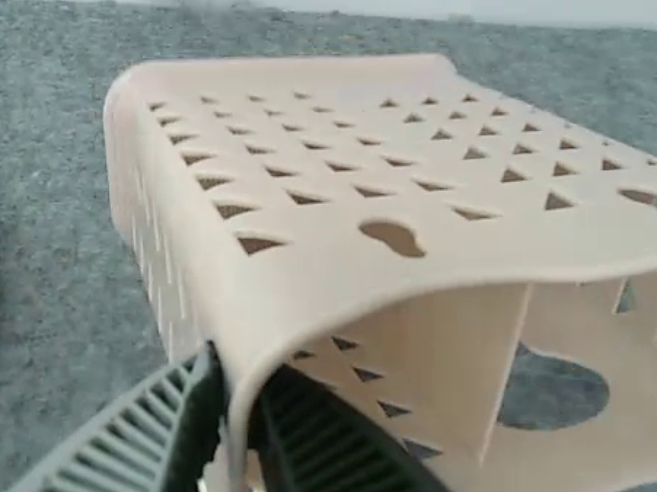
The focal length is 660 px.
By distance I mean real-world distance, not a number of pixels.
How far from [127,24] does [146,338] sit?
0.502 ft

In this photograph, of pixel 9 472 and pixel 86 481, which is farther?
pixel 9 472

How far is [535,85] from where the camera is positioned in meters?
0.341

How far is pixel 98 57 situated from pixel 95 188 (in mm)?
67

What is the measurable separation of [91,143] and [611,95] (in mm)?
254

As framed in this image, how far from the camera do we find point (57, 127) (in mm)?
268

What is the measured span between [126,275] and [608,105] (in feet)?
0.821

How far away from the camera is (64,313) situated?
0.764ft

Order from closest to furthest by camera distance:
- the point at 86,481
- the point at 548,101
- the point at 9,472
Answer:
the point at 86,481, the point at 9,472, the point at 548,101

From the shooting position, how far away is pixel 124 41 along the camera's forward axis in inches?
11.65

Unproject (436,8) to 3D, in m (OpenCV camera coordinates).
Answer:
(0.057, -0.126, 0.359)

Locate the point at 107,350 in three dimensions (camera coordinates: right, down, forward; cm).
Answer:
(-7.8, 3.7, 23.0)

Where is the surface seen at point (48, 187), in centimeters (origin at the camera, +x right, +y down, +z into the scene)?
(-11.0, -2.3, 25.5)

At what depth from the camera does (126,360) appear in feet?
0.752

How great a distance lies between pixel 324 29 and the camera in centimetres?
32.7

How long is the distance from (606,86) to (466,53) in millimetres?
73

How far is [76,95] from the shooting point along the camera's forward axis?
27.7cm

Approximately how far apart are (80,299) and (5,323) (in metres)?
0.027

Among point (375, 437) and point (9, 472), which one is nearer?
point (375, 437)

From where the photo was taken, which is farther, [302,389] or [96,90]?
[96,90]

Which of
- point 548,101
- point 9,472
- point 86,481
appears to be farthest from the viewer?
point 548,101

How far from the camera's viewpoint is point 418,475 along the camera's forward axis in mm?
90

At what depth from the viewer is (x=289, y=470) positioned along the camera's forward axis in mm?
91
